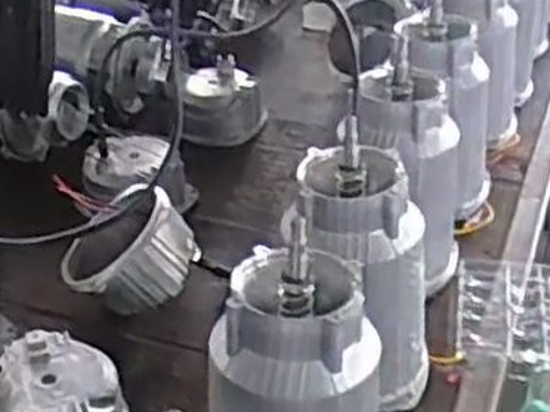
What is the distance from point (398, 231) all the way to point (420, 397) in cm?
17.2

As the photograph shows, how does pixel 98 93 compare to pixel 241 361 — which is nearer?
pixel 241 361

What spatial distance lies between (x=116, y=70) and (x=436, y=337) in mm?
631

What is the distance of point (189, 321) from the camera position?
96.2cm

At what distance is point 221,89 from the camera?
1.317 meters

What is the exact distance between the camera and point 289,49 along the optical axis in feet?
5.295

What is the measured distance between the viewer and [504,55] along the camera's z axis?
4.049 ft

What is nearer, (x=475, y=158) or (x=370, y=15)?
(x=475, y=158)

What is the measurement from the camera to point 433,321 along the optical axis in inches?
37.80

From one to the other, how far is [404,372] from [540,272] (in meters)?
0.238

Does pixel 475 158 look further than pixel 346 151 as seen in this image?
Yes

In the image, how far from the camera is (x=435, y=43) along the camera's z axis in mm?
1021

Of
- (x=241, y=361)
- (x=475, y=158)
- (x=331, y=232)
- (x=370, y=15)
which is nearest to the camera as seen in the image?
(x=241, y=361)

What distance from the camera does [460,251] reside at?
3.409ft

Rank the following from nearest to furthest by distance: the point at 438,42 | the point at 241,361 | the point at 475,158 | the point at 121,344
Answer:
the point at 241,361, the point at 121,344, the point at 438,42, the point at 475,158

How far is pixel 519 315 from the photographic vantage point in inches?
36.73

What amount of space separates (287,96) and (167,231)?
577mm

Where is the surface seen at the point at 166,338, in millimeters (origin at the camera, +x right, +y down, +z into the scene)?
(-110, 135, 937)

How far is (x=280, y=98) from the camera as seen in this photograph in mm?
1437

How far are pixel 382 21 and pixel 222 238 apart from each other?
22.46 inches

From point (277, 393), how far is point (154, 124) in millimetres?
811

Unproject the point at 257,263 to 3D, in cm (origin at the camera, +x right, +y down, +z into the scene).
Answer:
(-1.2, 4.1, 65.4)

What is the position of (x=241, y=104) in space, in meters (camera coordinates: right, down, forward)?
(-0.047, -0.144, 1.308)
